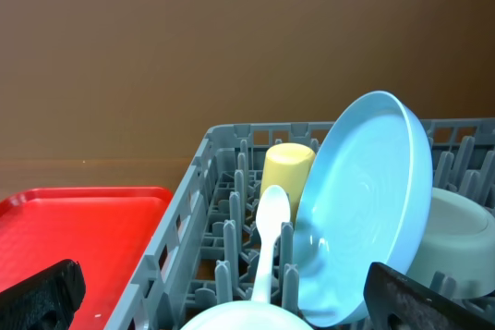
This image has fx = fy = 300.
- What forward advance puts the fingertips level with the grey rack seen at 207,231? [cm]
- 24.1 centimeters
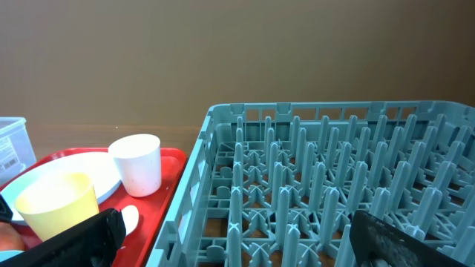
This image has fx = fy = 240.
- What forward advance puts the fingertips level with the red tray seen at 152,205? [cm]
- 21.4 centimeters
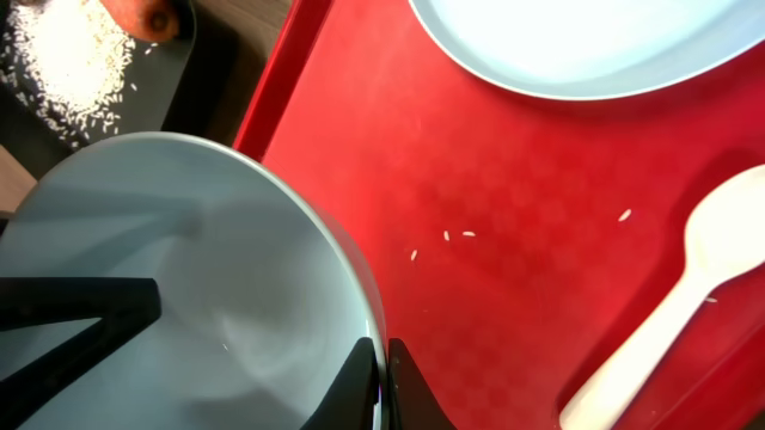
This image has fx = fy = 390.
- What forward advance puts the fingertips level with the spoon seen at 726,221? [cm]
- 7.9 centimeters
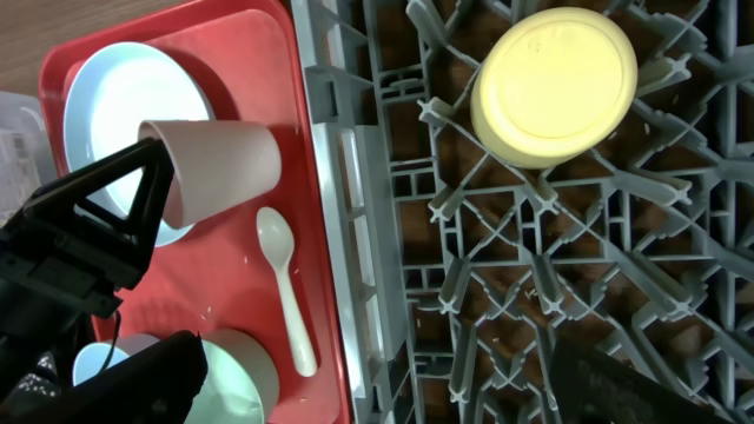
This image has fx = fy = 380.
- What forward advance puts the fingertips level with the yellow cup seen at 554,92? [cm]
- 8.1 centimeters
